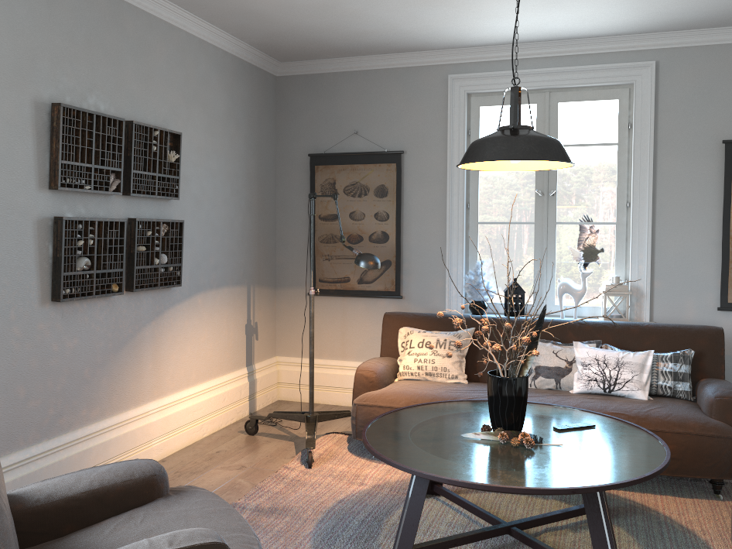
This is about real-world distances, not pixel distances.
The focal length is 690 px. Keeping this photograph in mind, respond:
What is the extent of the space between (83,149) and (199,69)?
4.34ft

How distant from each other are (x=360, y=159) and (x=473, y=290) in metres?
1.35

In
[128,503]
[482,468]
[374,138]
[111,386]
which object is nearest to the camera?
[128,503]

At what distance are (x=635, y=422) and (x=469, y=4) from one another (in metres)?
2.55

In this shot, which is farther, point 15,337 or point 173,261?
point 173,261

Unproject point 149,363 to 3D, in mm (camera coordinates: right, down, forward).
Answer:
(-1289, 530, 4110)

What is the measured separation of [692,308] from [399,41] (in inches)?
108

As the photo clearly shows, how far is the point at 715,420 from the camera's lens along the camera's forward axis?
3594 mm

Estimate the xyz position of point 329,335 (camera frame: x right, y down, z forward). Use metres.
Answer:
(-0.30, 0.49, 5.55)

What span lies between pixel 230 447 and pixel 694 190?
352 centimetres

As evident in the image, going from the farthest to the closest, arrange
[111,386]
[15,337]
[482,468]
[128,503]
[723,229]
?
[723,229] > [111,386] > [15,337] > [482,468] > [128,503]

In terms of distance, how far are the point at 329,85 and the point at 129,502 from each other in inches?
153

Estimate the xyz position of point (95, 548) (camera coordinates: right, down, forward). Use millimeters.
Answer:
(-825, 835, 2116)

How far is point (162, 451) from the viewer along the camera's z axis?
4.19 m

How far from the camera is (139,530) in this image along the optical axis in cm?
219

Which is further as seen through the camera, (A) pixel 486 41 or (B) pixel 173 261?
(A) pixel 486 41

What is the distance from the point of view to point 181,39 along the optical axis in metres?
4.32

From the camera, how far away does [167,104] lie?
420 centimetres

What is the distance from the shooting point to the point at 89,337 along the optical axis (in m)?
3.62

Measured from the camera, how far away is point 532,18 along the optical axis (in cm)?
431

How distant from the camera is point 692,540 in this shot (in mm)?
3072

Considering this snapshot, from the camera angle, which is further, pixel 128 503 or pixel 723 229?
pixel 723 229

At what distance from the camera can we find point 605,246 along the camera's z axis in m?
4.87
